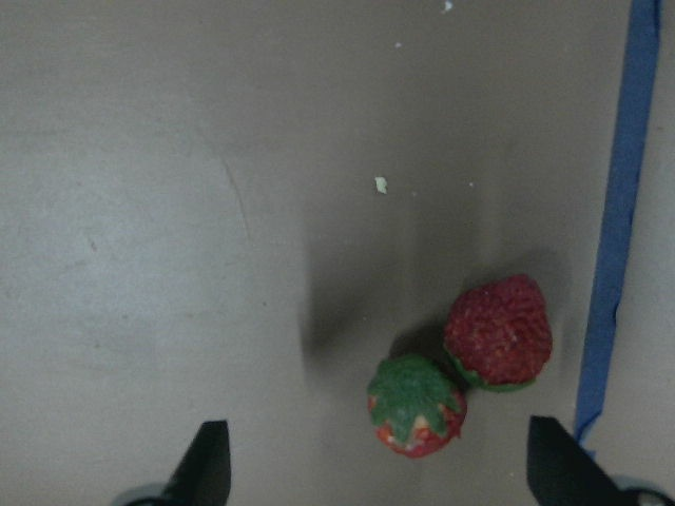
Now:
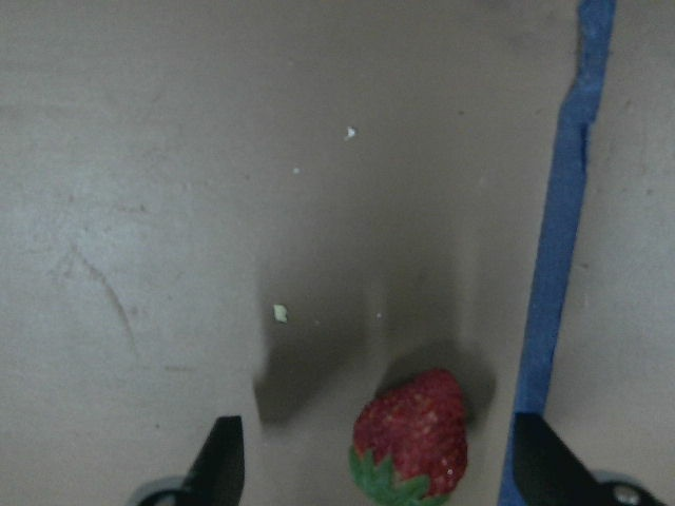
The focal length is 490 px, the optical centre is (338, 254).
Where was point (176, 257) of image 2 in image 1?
[288, 134]
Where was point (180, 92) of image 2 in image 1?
out of view
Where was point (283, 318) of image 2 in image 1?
[383, 190]
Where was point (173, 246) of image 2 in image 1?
[285, 123]
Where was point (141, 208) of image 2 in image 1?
[258, 87]
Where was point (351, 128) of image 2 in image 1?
[449, 2]
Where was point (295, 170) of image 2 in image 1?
[397, 44]
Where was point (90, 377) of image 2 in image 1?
[204, 258]
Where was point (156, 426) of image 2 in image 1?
[263, 305]
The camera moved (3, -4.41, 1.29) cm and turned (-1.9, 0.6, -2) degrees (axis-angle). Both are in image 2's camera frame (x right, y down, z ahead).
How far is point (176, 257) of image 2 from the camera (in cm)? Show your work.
Match in image 1: (288, 134)
Lens distortion: small
Corrected for the turn = (288, 134) rotated by (1.9, -0.6, 2) degrees = (287, 115)
Parallax in y = 115 − 257 = -142 px
Pixels from centre = 115 − 254 = -139 px
Depth = (focal length × move down − pixels from centre × move ahead) / parallax = (490 × (-4.41) − (-139) × 1.29) / (-142) = (-2160.9 − (-179.31)) / (-142) = -1981.59 / (-142) = 14.0 cm
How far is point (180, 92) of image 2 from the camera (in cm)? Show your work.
Match in image 1: out of view, so can't triangulate
Depth by eye ≈ 12.5 cm
